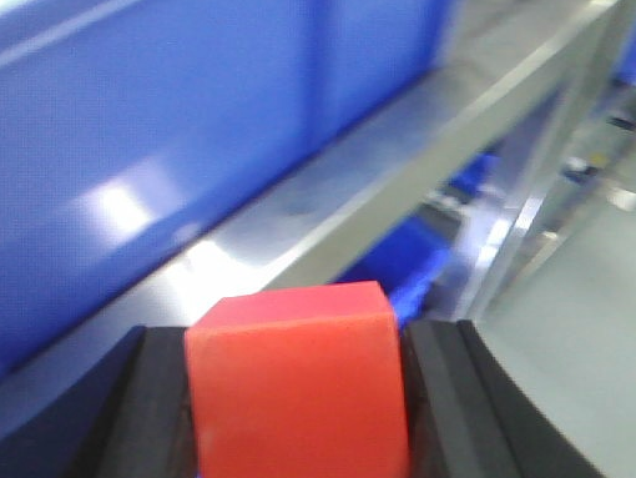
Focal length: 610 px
[INFO] depth of the red cube at <293, 406>: 10.0 cm.
[INFO] measured depth of the surface at <176, 60>: 21.8 cm.
[INFO] the surface at <0, 94> behind the surface at <260, 316> (depth): 7.0 cm.
[INFO] the surface at <255, 316> depth (from camera): 10.6 cm.
[INFO] distant one of the surface at <33, 9>, the surface at <546, 476>: The surface at <33, 9>.
[INFO] the surface at <463, 444> camera depth: 8.4 cm.
